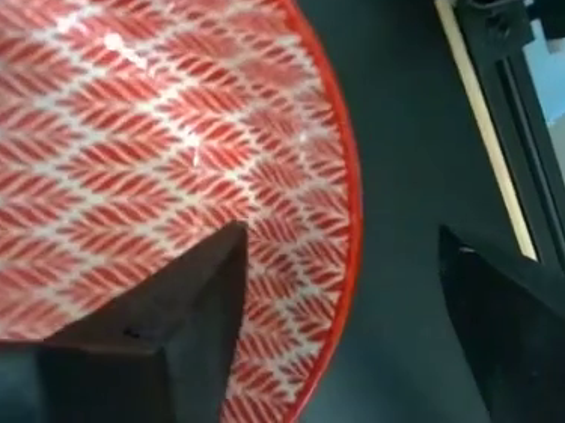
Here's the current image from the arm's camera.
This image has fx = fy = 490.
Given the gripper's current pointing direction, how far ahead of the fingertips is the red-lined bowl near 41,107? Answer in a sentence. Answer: To be level with the red-lined bowl near 41,107, the gripper must still advance 0.4 inches.
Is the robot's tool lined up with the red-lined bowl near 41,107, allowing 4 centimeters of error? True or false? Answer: False
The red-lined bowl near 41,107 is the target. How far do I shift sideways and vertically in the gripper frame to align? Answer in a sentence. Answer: Aligning the claw with the red-lined bowl near 41,107 in the gripper's own frame takes 2.7 inches left and 1.1 inches up.
